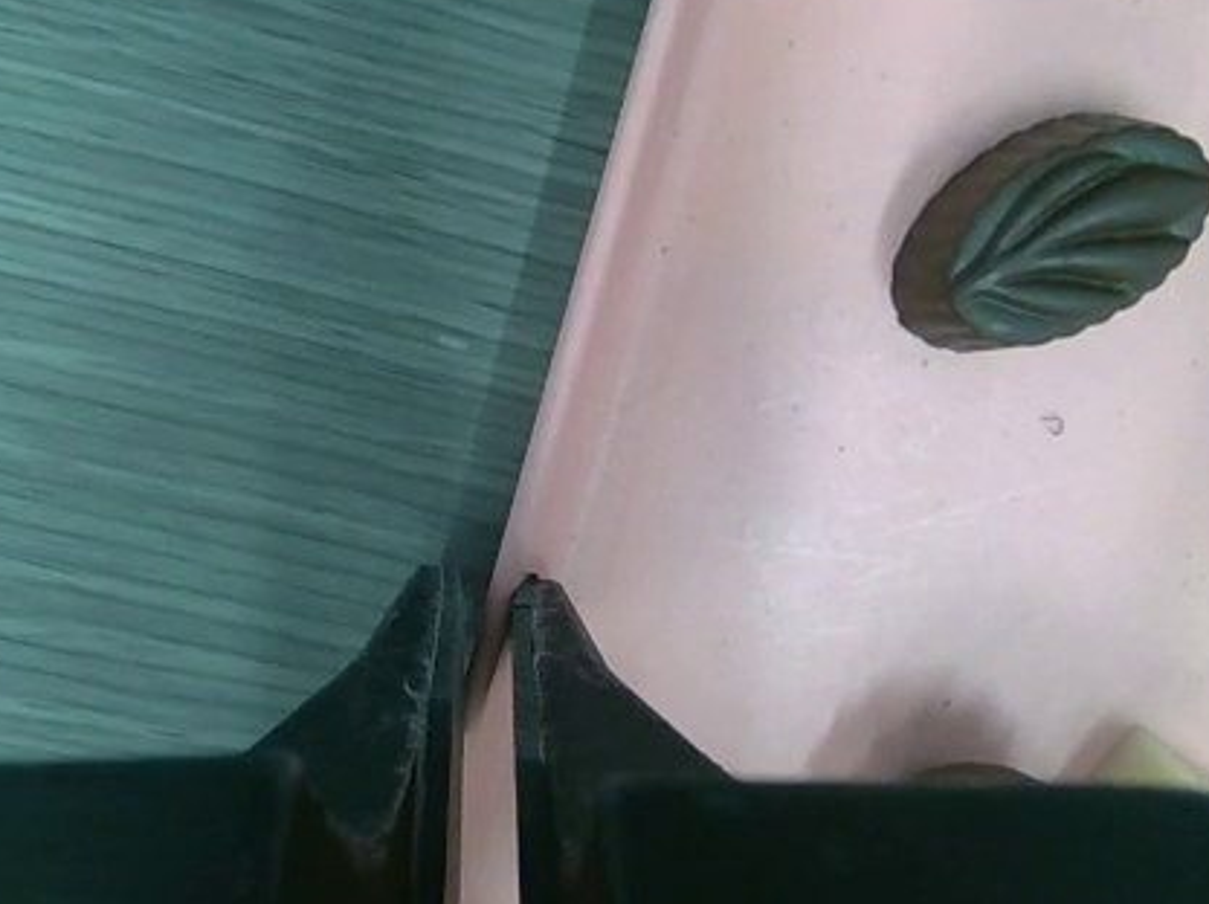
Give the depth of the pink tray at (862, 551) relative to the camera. 15.5cm.
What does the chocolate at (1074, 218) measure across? Looks like 2.4cm.
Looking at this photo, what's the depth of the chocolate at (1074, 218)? 13.3cm, roughly.
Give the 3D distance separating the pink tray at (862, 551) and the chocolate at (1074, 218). roughly 5.0cm
